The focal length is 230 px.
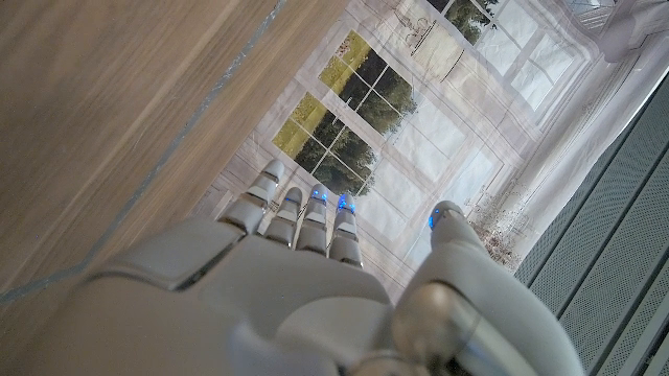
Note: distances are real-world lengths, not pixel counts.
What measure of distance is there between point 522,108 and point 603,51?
292 mm

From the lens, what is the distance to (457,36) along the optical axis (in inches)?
24.66

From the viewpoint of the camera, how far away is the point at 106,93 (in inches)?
7.47

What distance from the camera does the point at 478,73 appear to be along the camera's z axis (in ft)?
2.096

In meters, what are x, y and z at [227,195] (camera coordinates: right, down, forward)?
(-0.276, -0.001, 0.576)

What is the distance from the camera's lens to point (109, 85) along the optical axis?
188 mm

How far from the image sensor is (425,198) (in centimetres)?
64.6

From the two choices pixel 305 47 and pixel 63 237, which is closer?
pixel 63 237

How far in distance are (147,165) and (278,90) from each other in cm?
32.7

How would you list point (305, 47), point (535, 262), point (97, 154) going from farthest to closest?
point (535, 262), point (305, 47), point (97, 154)

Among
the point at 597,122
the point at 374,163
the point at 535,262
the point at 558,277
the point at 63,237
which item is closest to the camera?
the point at 63,237

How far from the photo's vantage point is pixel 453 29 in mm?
624

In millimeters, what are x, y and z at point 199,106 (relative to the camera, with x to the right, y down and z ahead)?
(-187, -112, 311)

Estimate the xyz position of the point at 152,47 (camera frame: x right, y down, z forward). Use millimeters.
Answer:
(-160, -118, 199)

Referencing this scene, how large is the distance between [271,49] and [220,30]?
0.140 metres

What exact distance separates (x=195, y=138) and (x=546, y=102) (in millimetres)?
895

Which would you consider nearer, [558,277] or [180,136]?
[180,136]

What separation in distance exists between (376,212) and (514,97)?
496 mm

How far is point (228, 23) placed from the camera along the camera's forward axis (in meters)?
0.261

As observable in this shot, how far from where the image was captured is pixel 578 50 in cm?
66.7

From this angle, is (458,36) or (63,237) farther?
(458,36)

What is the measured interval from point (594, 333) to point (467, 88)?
120.5 centimetres

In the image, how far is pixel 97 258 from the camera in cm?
33.5
